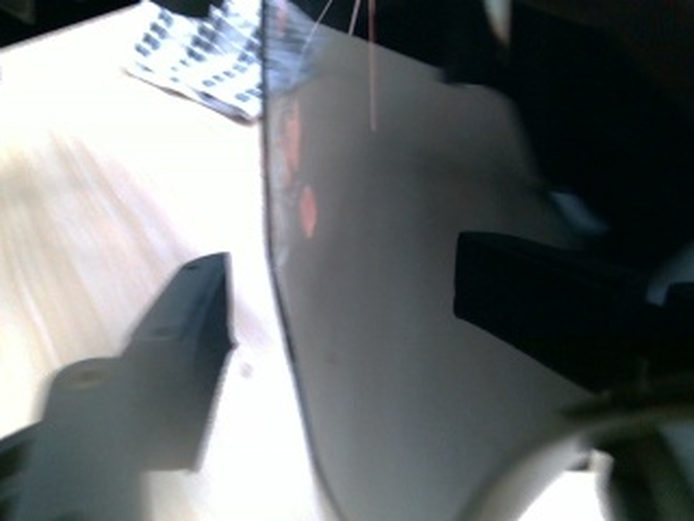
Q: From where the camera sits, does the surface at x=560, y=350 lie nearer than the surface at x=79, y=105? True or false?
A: true
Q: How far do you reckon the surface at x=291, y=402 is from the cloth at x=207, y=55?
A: ~30.3 cm
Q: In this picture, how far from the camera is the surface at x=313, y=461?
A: ~17.6 cm
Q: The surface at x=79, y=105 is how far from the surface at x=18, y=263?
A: ~15.5 cm
